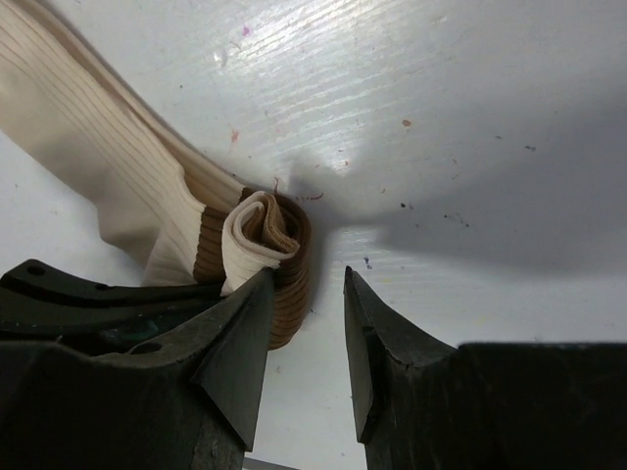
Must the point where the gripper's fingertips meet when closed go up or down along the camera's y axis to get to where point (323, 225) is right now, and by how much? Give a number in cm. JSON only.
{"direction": "up", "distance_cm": 2.2}

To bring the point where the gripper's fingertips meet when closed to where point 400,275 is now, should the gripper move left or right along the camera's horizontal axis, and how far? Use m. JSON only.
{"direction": "right", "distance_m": 0.039}

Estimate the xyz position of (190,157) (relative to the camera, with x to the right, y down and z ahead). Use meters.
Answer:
(-0.060, -0.035, 0.175)

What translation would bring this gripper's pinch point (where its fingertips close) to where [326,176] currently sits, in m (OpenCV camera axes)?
(0.007, -0.041, 0.006)

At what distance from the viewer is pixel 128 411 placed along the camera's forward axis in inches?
1.93

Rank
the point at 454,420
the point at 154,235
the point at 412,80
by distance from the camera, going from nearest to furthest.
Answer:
the point at 454,420, the point at 412,80, the point at 154,235

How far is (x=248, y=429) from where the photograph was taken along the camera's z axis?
10.6cm

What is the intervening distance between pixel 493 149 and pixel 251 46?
0.09 metres

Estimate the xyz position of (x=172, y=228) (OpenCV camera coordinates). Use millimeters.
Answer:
(-75, -2, 194)

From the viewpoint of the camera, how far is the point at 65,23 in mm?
169

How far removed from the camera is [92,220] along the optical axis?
23.7 cm

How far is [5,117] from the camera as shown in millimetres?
203

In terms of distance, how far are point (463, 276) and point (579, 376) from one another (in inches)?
4.94

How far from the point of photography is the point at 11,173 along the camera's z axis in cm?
24.6

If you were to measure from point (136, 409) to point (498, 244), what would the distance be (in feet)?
0.42

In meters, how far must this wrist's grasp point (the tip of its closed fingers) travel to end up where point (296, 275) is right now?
0.02

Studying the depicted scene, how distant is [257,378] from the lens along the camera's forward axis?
119 mm

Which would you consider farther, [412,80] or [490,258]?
[490,258]

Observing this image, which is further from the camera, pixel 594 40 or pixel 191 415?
pixel 594 40

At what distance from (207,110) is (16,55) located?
0.11 meters

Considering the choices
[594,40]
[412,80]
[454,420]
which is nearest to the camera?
[454,420]

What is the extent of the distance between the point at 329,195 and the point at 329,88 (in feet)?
0.14

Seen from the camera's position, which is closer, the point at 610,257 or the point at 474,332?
the point at 610,257

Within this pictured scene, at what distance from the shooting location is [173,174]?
0.583 feet

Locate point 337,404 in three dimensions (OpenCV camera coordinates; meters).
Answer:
(0.010, 0.103, 0.230)

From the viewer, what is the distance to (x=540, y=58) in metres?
0.11
